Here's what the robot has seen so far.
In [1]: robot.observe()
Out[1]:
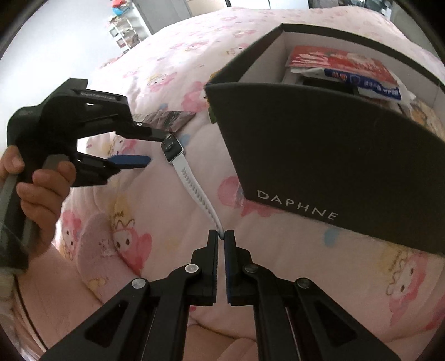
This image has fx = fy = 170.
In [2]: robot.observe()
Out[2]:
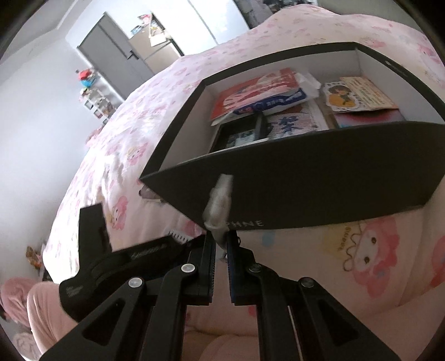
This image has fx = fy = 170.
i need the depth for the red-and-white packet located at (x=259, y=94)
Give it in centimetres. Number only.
20.3
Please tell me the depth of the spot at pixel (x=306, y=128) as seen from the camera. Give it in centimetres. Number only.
17.0
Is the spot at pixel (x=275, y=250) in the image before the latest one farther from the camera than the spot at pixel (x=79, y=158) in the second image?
No.
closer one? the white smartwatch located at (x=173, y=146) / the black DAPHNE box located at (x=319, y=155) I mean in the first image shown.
black DAPHNE box
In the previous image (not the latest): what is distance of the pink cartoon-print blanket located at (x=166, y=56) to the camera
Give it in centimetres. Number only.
40.4
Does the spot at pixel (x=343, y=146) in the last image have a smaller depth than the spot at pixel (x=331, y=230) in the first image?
Yes.
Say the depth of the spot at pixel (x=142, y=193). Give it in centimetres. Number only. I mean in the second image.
28.8
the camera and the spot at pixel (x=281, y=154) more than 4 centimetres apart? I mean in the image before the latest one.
Yes.
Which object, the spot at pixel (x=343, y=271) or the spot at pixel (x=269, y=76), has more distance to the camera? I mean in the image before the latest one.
spot at pixel (x=269, y=76)
